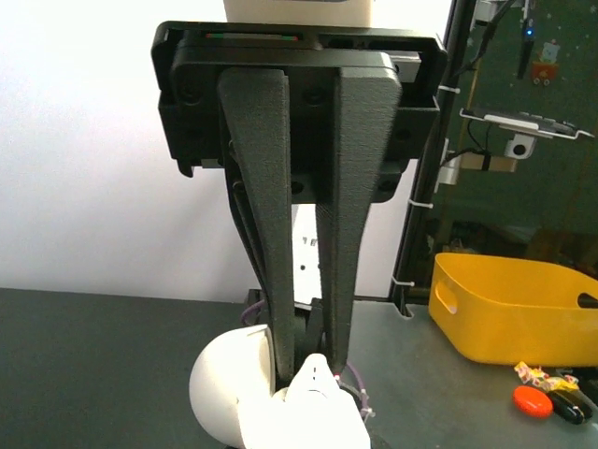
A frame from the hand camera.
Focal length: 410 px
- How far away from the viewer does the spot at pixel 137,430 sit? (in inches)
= 17.2
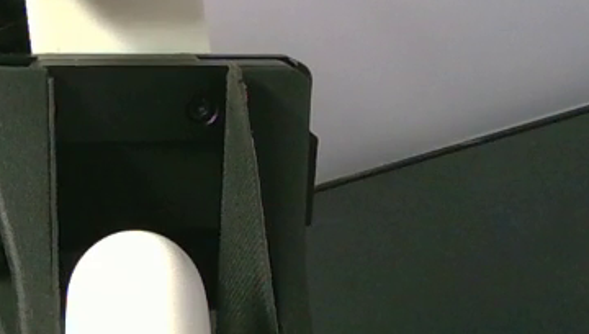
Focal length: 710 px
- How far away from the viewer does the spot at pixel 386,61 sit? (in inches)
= 32.0
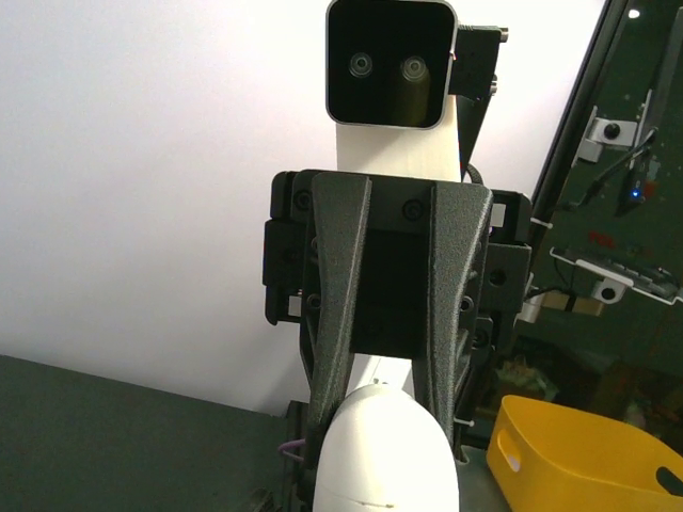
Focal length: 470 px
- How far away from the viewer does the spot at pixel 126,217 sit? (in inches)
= 28.4
